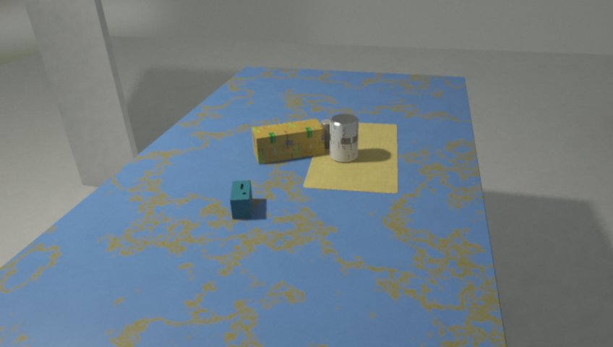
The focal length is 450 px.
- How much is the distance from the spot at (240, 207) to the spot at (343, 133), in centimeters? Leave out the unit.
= 33.7
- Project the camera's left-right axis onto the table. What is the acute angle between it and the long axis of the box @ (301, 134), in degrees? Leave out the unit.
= 16
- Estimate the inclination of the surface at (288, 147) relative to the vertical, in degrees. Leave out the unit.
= 0
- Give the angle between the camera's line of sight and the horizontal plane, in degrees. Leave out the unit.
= 30
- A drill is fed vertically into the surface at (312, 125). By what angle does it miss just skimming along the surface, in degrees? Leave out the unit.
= 90
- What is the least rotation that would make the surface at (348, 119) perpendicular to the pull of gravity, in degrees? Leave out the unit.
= 0
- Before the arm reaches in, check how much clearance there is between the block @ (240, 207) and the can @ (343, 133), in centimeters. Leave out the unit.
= 25.9
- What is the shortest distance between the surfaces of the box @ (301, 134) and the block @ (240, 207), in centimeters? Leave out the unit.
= 16.1
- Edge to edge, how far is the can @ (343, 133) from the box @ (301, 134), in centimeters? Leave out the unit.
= 1.7
